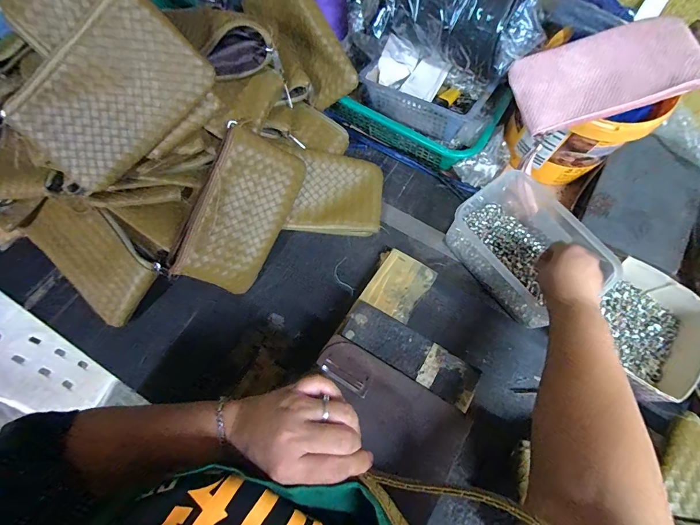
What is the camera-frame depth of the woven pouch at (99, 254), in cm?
44.5
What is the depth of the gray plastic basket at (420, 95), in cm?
50.6
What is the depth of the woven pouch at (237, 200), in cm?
43.9
